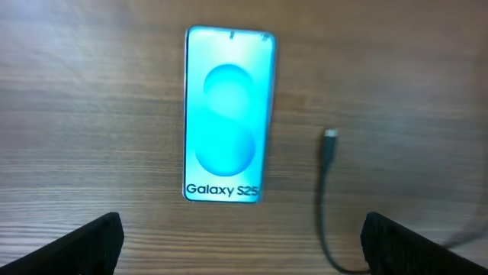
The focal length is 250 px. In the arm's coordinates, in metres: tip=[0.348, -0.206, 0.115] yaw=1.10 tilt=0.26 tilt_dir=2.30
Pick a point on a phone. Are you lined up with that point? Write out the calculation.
Phone: pixel (229, 62)
Spot straight below the gripper: (230, 148)
Offset right in the image ≈ 0.000 m
Offset up in the image ≈ 0.071 m
Image right, in the arm's axes = (cos(yaw), sin(yaw)) = (cos(1.10), sin(1.10)) = (0.454, 0.891)
Image up, in the arm's axes = (-sin(yaw), cos(yaw)) = (-0.891, 0.454)
Move = offset right × image right + offset up × image up = 0.000 × (0.454, 0.891) + 0.071 × (-0.891, 0.454) = (-0.063, 0.032) m
Target = tip + move = (0.348, -0.206) + (-0.063, 0.032) = (0.285, -0.174) m
Length of the move = √((-0.063)² + 0.032²) = 0.071 m
Lined up (within 0.02 m)? 0.071 ≥ 0.02, so no
